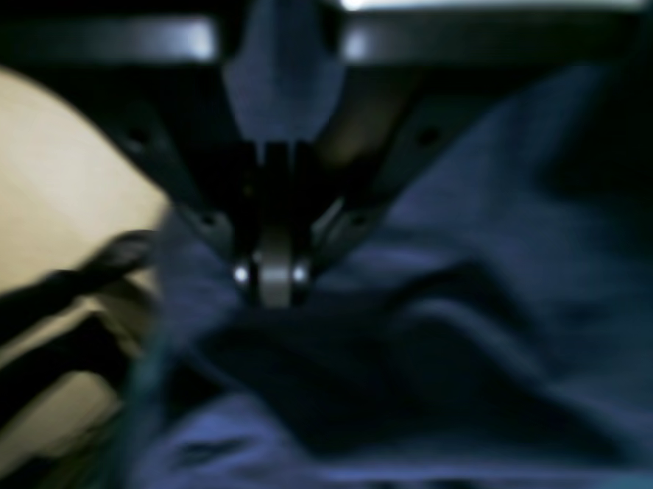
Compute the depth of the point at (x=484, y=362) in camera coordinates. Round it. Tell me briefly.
The distance from the camera to the point at (x=484, y=362) is 0.16 metres.
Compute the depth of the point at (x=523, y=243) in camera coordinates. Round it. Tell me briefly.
The distance from the camera to the point at (x=523, y=243) is 0.16 metres.
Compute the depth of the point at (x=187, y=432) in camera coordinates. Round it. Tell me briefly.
The distance from the camera to the point at (x=187, y=432) is 0.17 metres.
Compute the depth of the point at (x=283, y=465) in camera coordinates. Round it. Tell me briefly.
The distance from the camera to the point at (x=283, y=465) is 0.17 metres.
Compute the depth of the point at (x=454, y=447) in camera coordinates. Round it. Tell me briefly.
The distance from the camera to the point at (x=454, y=447) is 0.15 metres.
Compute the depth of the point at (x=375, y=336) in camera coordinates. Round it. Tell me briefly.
The distance from the camera to the point at (x=375, y=336) is 0.17 metres.
